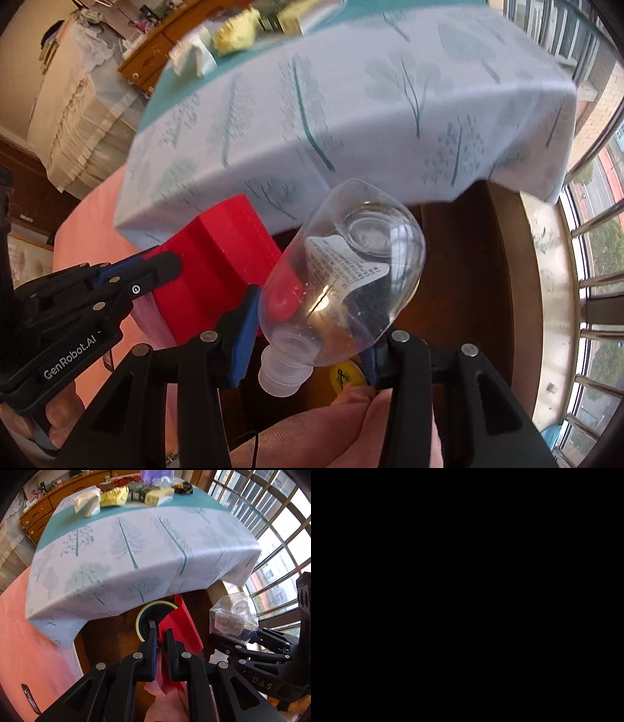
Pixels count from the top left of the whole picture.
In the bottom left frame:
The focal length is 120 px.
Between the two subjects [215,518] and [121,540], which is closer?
[121,540]

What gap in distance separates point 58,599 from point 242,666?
0.880 feet

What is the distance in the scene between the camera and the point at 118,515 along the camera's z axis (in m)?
0.236

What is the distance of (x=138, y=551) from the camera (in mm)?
192

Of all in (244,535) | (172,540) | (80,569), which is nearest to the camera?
(80,569)

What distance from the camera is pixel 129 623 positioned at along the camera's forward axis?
0.856m

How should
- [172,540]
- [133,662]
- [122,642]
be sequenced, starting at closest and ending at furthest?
[133,662], [172,540], [122,642]

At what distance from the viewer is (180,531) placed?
0.725 feet

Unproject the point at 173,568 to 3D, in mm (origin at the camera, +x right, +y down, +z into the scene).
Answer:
(31, -48, 206)

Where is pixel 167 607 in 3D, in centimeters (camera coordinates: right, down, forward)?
(6.9, 6.4, 67.1)

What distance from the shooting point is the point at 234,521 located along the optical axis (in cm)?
28.3

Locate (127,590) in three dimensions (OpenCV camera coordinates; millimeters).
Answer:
(-50, -10, 210)

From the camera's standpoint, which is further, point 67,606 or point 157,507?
point 157,507

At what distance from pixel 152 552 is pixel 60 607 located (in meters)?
0.194

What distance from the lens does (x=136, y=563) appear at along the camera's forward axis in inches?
7.18

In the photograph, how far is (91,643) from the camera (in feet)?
2.513

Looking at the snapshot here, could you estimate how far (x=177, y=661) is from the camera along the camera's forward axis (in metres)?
0.065

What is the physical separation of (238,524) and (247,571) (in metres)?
0.180

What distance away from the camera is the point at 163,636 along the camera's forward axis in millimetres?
109

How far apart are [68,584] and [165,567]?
0.554ft

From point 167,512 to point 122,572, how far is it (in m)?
0.211

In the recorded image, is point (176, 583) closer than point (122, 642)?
Yes

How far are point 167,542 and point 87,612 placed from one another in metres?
0.213
